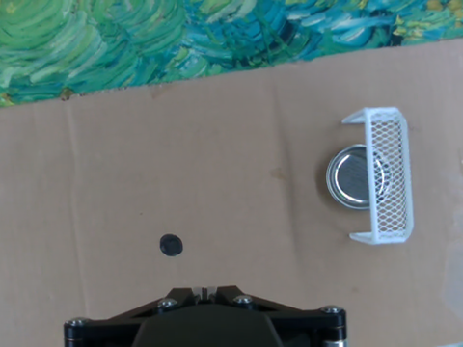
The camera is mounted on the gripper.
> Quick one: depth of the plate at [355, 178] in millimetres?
402mm
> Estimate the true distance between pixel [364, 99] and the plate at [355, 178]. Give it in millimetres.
75mm
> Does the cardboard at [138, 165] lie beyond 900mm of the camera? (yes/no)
no
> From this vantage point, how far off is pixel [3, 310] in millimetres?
382mm
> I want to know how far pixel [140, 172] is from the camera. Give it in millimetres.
396mm
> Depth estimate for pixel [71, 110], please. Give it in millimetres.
396mm
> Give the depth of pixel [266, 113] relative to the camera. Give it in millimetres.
408mm
